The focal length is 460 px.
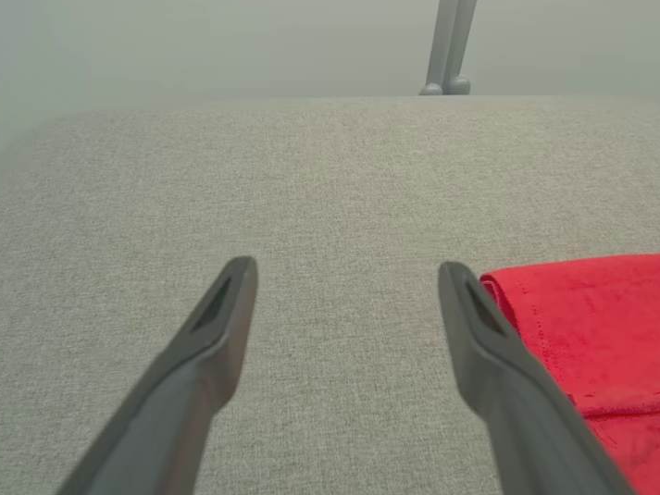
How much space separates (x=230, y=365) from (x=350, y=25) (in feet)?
2.198

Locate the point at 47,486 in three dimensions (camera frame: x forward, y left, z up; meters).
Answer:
(0.191, 0.122, -0.104)

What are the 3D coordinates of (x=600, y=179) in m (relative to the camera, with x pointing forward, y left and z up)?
(0.337, -0.204, 0.051)

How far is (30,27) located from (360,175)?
0.552 meters

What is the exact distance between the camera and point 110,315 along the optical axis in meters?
0.249

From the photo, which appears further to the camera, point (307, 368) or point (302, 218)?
point (302, 218)

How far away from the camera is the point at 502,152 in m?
0.365

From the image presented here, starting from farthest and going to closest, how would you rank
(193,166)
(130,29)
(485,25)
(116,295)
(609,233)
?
(485,25)
(130,29)
(193,166)
(609,233)
(116,295)

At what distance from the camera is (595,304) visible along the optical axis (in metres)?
0.240

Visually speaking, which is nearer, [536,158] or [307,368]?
[307,368]

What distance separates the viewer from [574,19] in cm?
70.7

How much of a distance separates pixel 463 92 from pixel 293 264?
1.996 feet

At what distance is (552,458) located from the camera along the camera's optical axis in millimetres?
61

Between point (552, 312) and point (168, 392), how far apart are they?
218 millimetres

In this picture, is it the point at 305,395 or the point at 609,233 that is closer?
the point at 305,395

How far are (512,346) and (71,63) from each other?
0.739m

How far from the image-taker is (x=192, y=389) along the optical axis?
0.073m

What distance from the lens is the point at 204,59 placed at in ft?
2.163

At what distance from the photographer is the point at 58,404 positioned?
215 mm

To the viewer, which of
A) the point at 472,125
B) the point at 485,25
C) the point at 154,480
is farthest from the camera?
the point at 485,25

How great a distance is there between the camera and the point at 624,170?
347 millimetres

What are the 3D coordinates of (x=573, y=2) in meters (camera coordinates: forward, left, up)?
(0.687, -0.377, 0.380)

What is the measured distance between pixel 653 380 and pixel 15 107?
0.819m
